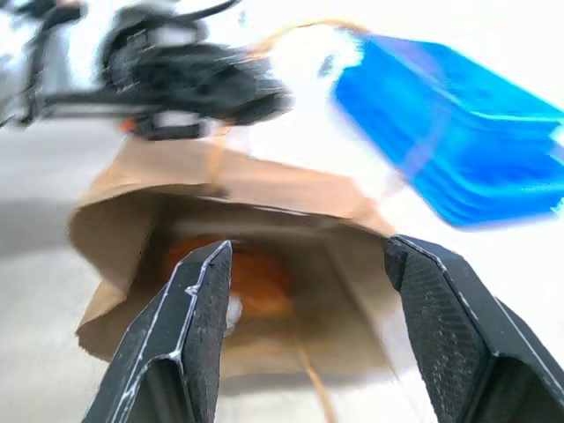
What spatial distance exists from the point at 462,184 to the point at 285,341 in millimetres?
281

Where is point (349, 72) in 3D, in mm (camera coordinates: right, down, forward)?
(120, -230, 576)

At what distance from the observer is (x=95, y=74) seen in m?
0.189

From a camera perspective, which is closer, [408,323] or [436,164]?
[408,323]

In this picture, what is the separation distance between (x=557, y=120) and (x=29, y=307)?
1.821ft

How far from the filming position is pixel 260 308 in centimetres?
23.7

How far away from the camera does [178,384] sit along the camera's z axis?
5.9 cm

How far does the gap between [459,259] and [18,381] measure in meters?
0.240

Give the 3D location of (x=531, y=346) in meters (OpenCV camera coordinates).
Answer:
(0.043, 0.023, 0.058)

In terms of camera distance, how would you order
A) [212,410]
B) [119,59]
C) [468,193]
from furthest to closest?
[468,193]
[119,59]
[212,410]

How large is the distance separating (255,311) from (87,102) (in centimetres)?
16.3

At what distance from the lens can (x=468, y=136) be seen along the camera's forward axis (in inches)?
15.29

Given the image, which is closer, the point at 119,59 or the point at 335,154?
the point at 119,59

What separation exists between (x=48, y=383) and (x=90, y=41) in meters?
0.198

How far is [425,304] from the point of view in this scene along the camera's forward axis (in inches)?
3.09

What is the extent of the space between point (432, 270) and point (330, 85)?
621mm

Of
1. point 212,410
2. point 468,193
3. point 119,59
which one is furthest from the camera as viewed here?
point 468,193

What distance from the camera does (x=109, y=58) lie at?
0.182 metres

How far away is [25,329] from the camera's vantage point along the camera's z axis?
0.219 metres

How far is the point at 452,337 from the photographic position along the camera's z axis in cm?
6.6

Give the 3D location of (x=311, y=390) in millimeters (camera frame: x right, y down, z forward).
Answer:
(21, 111, 214)

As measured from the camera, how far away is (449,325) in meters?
0.067

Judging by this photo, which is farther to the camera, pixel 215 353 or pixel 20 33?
pixel 20 33
